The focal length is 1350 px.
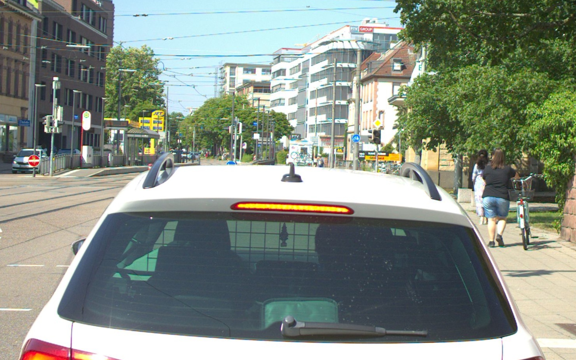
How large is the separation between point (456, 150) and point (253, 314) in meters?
55.5

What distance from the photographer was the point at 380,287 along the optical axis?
3.75m

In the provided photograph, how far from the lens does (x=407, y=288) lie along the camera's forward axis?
378cm

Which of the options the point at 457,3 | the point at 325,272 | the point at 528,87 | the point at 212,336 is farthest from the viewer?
the point at 528,87

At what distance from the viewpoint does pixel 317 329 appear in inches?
147

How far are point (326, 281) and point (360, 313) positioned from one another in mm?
127

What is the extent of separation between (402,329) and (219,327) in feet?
1.66

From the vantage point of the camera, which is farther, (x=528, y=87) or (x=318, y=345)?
(x=528, y=87)

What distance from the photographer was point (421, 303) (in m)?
3.76

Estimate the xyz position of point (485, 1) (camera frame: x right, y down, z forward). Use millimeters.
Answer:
(3727, -3340, 25354)

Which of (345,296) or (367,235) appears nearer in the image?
(345,296)

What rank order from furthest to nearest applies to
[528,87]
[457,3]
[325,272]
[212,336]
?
[528,87], [457,3], [325,272], [212,336]

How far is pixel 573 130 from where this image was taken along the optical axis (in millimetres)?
21875

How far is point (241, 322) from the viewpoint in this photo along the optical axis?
3711 mm

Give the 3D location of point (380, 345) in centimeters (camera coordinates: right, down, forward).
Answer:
(26, 45, 371)

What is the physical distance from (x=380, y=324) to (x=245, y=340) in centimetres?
39

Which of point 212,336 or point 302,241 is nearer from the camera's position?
point 212,336

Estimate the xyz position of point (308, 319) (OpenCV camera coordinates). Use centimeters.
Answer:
(6, 38, 371)

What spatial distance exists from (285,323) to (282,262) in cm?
21

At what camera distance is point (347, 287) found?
3.83m

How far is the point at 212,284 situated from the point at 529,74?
115ft

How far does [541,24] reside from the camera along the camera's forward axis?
99.3ft

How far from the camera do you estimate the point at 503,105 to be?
39885 millimetres
